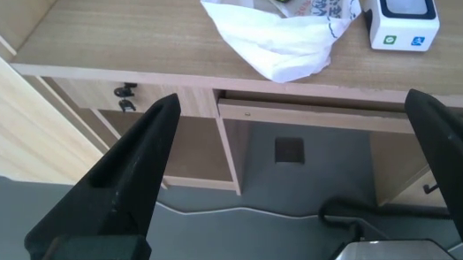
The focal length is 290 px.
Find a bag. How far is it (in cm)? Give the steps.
Position in the image: (283, 34)
Edge pixels: (209, 15), (358, 15)
Size in the image = 358 - 209 = 149 px
Actual size ≈ 22.1 cm
Depth = focal length * actual size / size in the image = 290 * 22.1 / 149 = 43.0 cm
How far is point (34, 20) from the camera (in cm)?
51.2
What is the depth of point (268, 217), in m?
1.039
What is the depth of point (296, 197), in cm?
107.7
